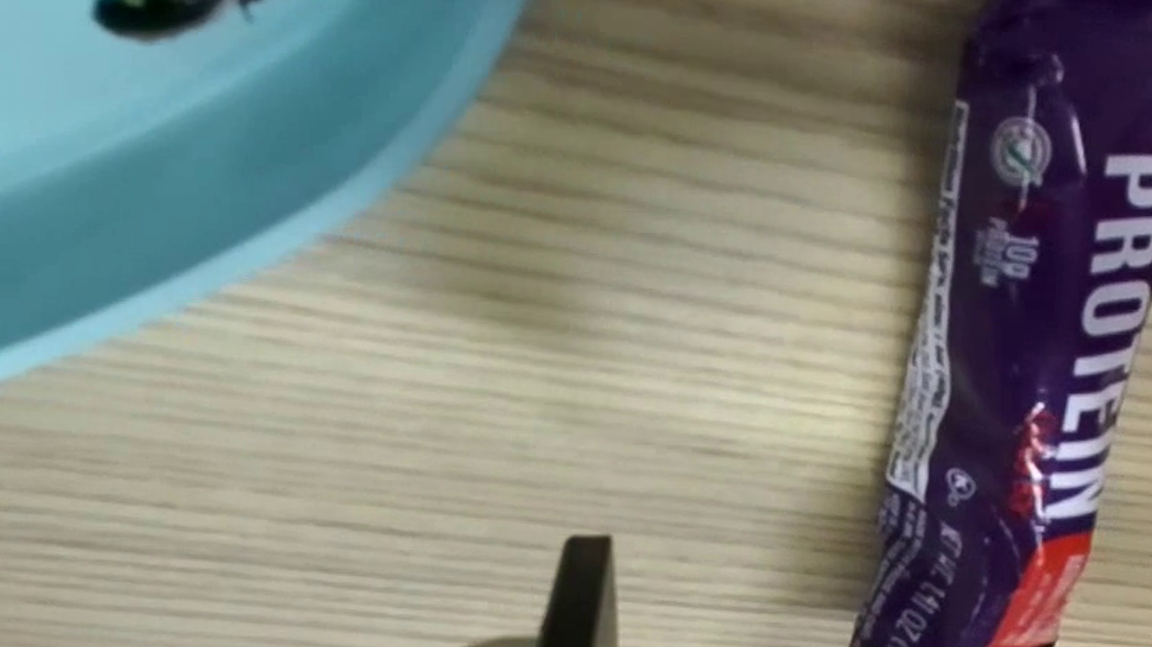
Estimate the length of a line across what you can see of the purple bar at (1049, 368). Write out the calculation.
Real span ≈ 3.4 cm
Endpoints: (916, 329), (1123, 390)
Span in pixels = √((1123 - 916)² + (390 - 329)²) = 216 px
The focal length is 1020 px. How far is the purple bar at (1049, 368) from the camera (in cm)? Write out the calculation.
Depth = focal length · real span / span in pixels = 1020 · 3.4 / 216 = 16.1 cm
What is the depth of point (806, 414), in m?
0.189
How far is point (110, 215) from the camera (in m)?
0.141
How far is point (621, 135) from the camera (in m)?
0.156
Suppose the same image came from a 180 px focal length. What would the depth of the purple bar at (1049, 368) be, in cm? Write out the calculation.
Depth = focal length · real span / span in pixels = 180 · 3.4 / 216 = 2.8 cm
